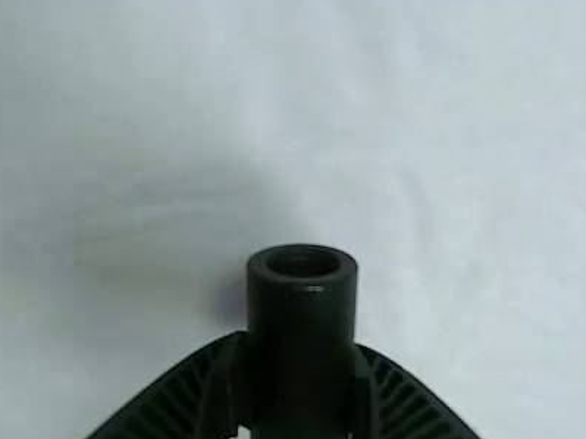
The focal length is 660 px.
What's the depth of the surface at (225, 331) in this frame?
[1] 14.1 centimetres
[2] 9.0 centimetres
1
From the camera's point of view, is the surface at (420, 74) more than 17 centimetres away?
[1] No
[2] Yes
1
At what distance from the camera does the surface at (309, 382) appear?
[1] 11.7 centimetres
[2] 25.1 centimetres
1
Give me the depth of the surface at (357, 369).
[1] 12.2 centimetres
[2] 5.9 centimetres
1
I want to know how far the surface at (357, 369) is from the surface at (309, 382).
1.1 centimetres
